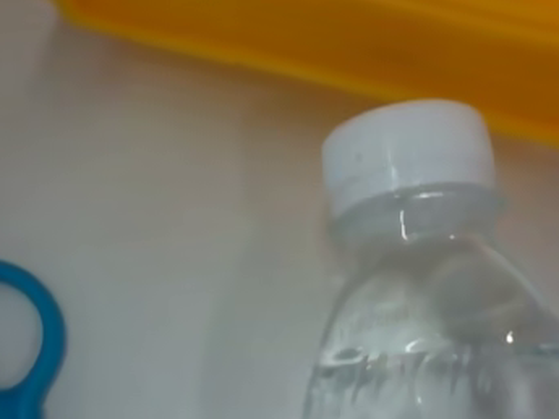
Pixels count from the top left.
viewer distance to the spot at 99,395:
19.4cm
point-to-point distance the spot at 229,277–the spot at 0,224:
5.0cm
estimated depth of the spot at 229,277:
20.3cm
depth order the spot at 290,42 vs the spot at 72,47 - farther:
The spot at 72,47
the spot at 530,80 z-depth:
17.3cm
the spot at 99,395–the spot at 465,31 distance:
9.8cm
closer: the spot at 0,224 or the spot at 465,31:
The spot at 465,31
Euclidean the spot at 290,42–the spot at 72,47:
6.1cm
